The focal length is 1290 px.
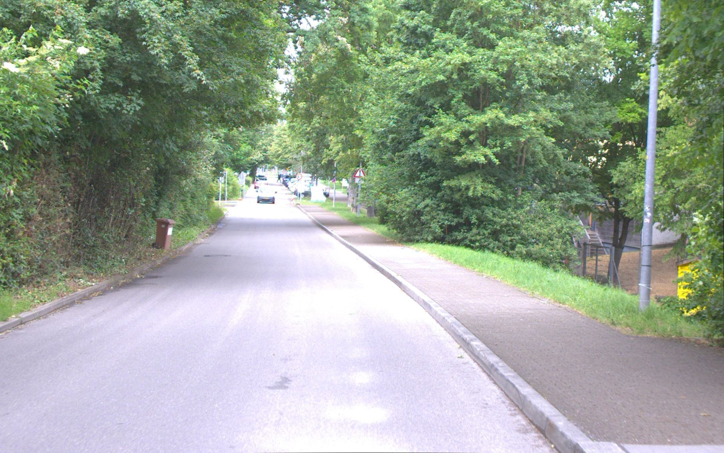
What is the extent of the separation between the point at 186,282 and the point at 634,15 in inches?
1276

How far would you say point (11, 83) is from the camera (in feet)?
59.6

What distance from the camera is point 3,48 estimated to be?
64.6 ft

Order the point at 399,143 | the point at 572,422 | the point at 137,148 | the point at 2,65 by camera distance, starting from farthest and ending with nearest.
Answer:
the point at 399,143 > the point at 137,148 > the point at 2,65 > the point at 572,422

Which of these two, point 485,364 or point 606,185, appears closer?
point 485,364

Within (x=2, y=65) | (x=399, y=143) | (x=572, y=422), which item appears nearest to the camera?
(x=572, y=422)

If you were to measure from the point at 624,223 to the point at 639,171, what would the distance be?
10610mm

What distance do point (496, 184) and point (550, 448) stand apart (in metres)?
37.6

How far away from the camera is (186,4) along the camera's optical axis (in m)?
24.5

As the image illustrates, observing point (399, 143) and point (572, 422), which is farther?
point (399, 143)

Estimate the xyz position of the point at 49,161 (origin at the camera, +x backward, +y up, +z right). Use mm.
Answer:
(-21332, 994, -5111)

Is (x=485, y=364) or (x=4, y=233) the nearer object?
(x=485, y=364)

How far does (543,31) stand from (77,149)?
24.2m

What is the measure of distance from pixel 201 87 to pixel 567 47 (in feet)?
83.1

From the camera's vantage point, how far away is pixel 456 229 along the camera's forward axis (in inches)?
1760

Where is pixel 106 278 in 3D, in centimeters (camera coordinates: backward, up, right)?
(-2520, -110, -494)

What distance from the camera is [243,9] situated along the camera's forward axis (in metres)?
24.4

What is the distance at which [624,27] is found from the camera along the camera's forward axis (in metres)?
54.1

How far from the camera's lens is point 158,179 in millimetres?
32632

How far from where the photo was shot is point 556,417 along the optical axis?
901 cm

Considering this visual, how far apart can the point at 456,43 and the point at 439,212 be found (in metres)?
5.80

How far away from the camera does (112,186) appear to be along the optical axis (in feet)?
92.7

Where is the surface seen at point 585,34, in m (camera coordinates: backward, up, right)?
(-44.99, 6.47, 7.87)
